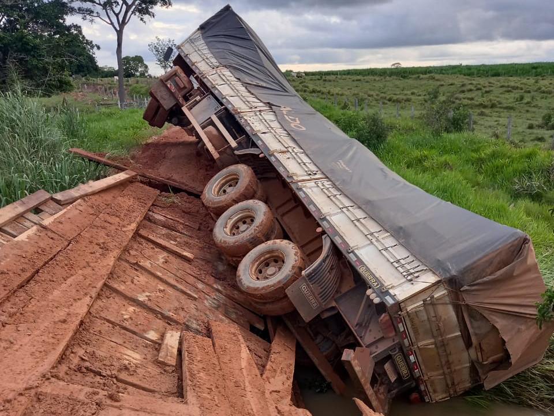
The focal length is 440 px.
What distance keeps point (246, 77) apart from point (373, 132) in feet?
17.6

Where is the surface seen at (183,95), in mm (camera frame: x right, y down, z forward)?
(-2096, -2521, 9758)

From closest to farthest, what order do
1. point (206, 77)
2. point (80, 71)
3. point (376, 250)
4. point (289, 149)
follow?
point (376, 250) → point (289, 149) → point (206, 77) → point (80, 71)

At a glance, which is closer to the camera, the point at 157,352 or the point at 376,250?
the point at 157,352

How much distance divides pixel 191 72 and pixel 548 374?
9602 millimetres

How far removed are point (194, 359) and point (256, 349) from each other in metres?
1.40

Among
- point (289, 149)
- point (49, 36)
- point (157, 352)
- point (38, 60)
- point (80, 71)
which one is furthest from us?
point (80, 71)

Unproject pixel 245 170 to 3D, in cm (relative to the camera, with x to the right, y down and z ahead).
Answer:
(-52, -62, 719)

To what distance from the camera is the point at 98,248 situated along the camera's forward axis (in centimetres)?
508

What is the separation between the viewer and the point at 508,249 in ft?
14.6

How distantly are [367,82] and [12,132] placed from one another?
122 ft

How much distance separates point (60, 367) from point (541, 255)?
7277mm

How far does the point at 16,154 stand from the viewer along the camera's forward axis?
268 inches

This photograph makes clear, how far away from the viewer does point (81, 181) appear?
698 centimetres

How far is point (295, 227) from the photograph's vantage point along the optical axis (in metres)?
6.81

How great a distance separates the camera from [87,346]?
3.74 metres

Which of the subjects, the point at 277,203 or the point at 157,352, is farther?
the point at 277,203

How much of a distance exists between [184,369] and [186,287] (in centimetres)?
196

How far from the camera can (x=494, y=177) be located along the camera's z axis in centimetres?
1132

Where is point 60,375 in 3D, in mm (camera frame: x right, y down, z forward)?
(-1605, 1245, 3242)

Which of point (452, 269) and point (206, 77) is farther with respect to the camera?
point (206, 77)

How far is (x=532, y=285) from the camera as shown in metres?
4.47

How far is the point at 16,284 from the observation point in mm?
3943
